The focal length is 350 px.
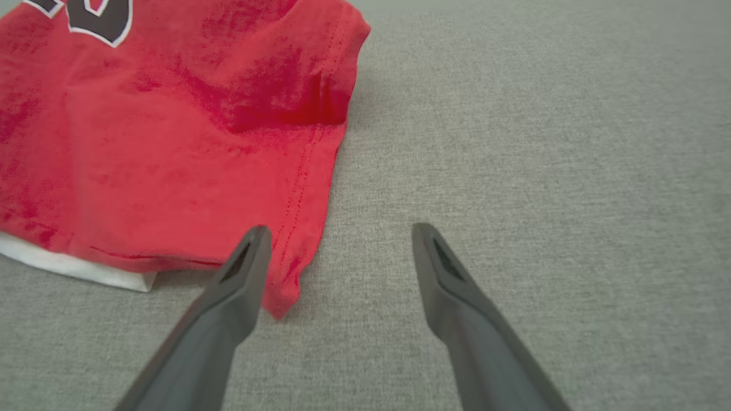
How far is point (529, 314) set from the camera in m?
0.13

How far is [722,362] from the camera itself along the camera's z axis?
11.7 cm

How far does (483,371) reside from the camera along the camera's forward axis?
6.9 centimetres

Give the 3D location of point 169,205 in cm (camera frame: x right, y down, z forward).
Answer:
(-8.5, 0.0, 14.6)

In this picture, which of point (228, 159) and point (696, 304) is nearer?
point (696, 304)

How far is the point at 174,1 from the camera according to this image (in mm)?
174

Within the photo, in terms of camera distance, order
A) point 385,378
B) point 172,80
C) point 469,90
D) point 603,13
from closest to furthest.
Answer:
1. point 385,378
2. point 172,80
3. point 469,90
4. point 603,13

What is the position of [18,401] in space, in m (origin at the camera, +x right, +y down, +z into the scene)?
(-0.133, 0.076, 0.118)

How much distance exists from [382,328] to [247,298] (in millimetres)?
63

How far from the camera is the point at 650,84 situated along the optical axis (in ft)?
0.69

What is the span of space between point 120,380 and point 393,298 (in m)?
0.11

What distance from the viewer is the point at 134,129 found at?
0.16 meters

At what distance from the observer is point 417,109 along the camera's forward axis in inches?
8.18

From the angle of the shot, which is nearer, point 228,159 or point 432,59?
point 228,159

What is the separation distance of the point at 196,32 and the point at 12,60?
4.12 inches

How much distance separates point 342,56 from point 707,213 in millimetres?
168

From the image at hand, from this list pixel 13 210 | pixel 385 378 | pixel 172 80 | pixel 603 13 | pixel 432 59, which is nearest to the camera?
pixel 385 378

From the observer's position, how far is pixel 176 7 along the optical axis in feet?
0.57

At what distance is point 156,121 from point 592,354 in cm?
20.6

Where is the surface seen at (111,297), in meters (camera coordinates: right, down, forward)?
(-0.109, 0.040, 0.140)

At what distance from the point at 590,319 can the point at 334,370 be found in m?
0.09

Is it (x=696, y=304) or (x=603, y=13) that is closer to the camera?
(x=696, y=304)

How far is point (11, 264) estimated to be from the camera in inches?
6.07
